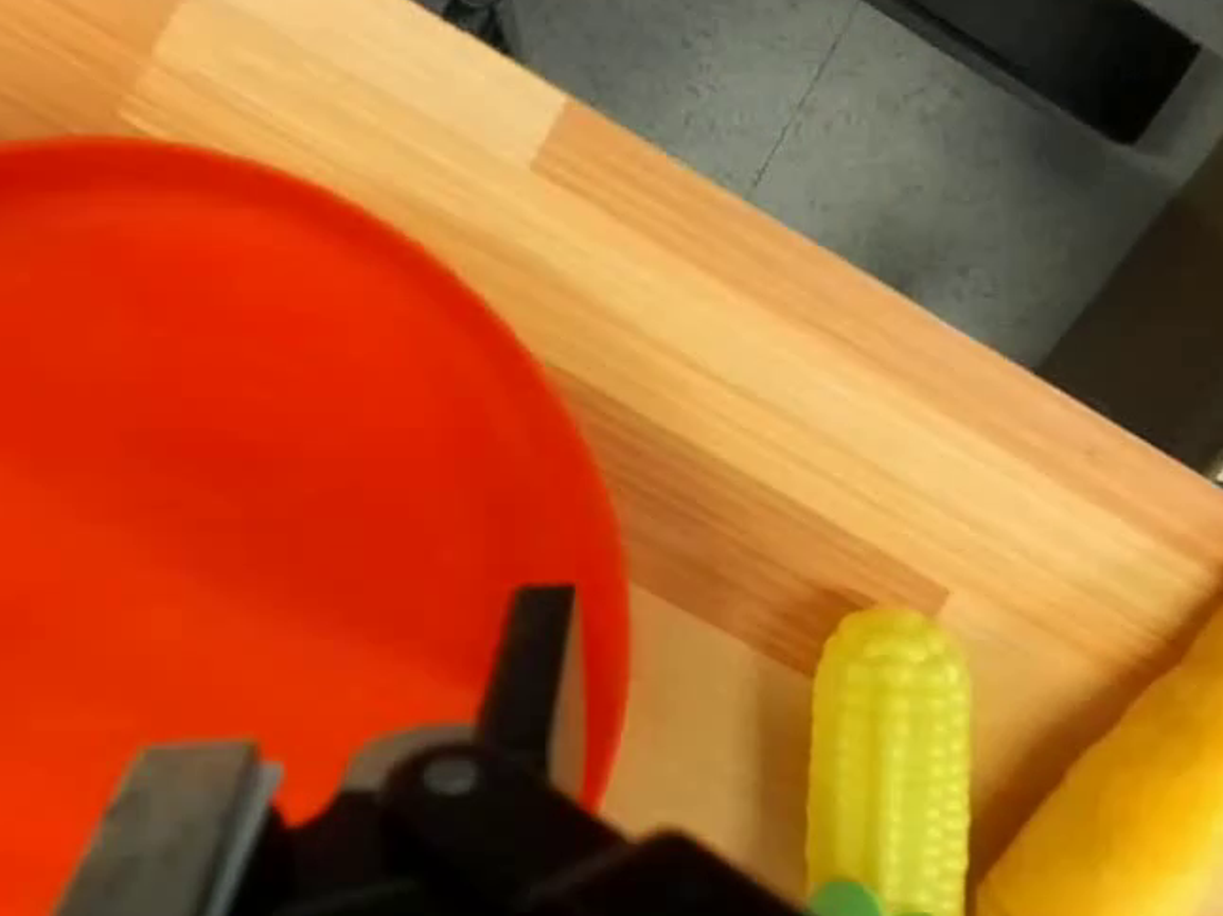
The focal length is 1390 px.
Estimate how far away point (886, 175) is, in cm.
88.1
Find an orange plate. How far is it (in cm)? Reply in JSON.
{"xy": [99, 475], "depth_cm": 27.2}
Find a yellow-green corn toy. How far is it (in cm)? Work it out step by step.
Pixel: (890, 684)
Opposite edges: (810, 774), (967, 777)
Apparent size = sqrt((967 - 810)^2 + (777 - 774)^2) = 157 px
Actual size ≈ 3.1 cm
Distance from the camera = focal length * actual size / apparent size = 1390 * 3.1 / 157 = 27.4 cm
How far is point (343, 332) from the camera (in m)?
0.269
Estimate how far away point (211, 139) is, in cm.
26.7
